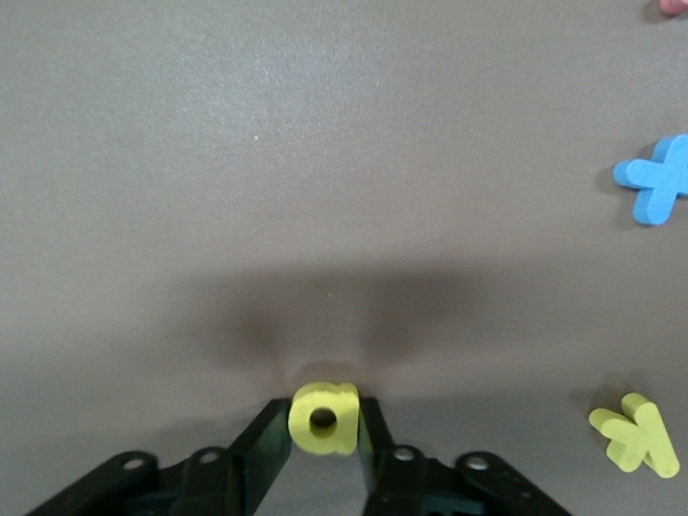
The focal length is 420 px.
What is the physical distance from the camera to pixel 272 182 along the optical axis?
0.140 metres

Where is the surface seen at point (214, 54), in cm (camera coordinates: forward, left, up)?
(13.3, 4.3, 6.7)

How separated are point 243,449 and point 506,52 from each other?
5.88 inches

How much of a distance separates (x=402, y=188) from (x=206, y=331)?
85 mm

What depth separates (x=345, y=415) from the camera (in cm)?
14.7

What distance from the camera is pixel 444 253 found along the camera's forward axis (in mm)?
145

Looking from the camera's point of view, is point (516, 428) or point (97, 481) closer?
point (97, 481)

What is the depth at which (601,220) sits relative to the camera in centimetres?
14.5

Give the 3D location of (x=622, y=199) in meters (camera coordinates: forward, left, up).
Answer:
(0.144, -0.096, 0.022)

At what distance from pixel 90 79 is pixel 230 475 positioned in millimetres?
128

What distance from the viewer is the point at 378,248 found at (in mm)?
144

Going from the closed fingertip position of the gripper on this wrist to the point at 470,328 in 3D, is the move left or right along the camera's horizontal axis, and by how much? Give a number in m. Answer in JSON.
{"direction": "right", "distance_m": 0.055}

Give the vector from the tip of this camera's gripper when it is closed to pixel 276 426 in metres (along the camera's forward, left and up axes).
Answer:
(-0.021, 0.014, 0.006)

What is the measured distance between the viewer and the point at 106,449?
0.153m

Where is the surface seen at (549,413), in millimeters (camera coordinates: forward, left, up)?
(156, -76, -57)

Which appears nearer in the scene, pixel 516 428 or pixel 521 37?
pixel 521 37

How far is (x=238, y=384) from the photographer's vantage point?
0.494 feet

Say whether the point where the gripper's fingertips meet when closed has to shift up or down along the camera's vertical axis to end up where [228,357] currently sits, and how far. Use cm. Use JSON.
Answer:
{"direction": "up", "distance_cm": 2.8}

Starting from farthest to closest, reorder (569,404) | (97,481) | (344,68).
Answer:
(569,404)
(344,68)
(97,481)

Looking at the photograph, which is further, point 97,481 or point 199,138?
point 199,138

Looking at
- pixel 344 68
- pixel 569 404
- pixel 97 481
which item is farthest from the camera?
pixel 569 404

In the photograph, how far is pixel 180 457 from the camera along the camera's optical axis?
154 millimetres

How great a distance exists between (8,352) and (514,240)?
183mm

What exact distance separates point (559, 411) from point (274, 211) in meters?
0.129

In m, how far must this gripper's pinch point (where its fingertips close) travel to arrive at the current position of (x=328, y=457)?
0.014

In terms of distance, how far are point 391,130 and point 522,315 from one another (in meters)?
0.080

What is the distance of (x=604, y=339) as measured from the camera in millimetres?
152
